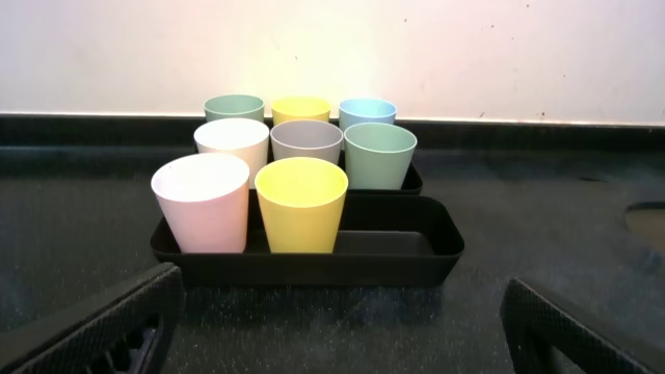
[request] If the camera wanted to lean toward the white cup at (200, 182), which way would it lean, right or left?
[A] left
[B] right
[reply] A
[request] With image x growing to the right, if the target is the white cup at (200, 182) and the gripper is at the yellow cup at (301, 182), is the error (target x minus gripper x) negative or positive?
[A] positive
[B] negative
[reply] B
